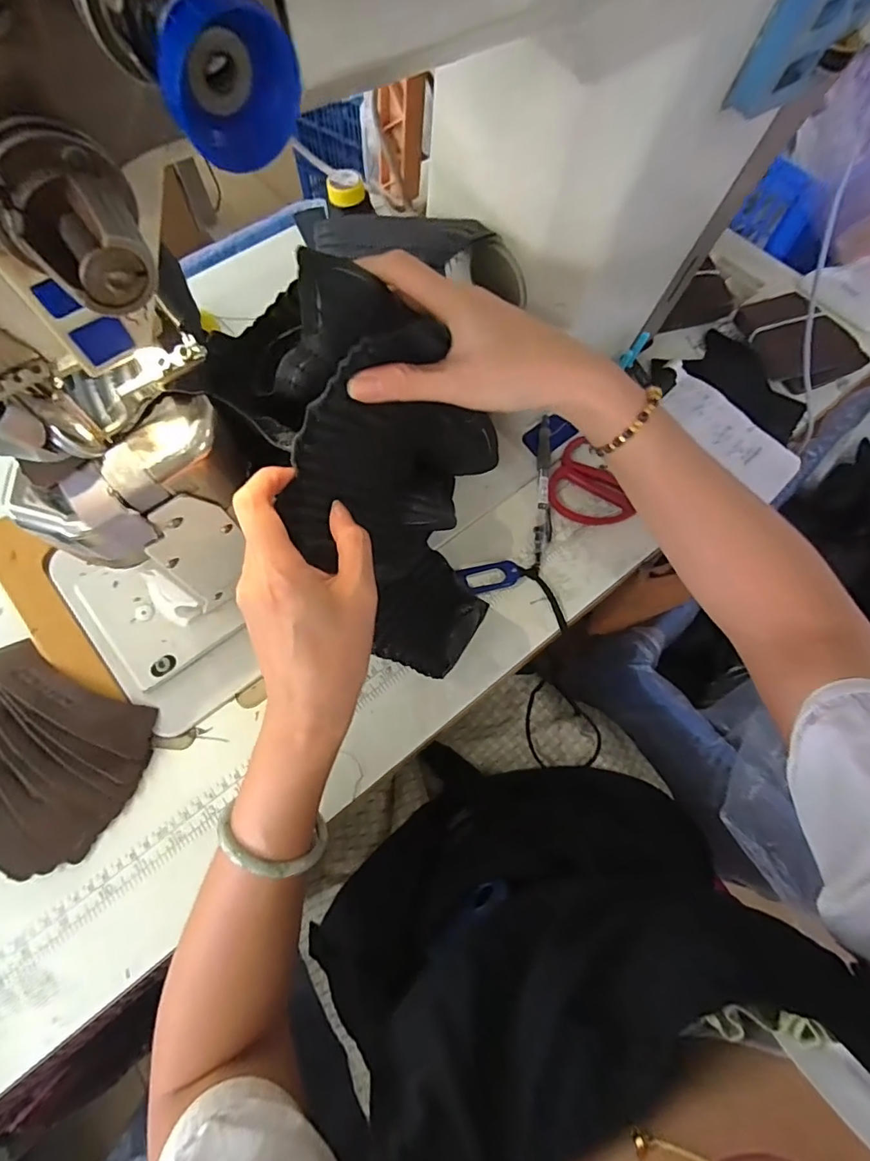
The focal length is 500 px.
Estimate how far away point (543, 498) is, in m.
0.43
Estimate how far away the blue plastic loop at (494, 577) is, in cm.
40.9
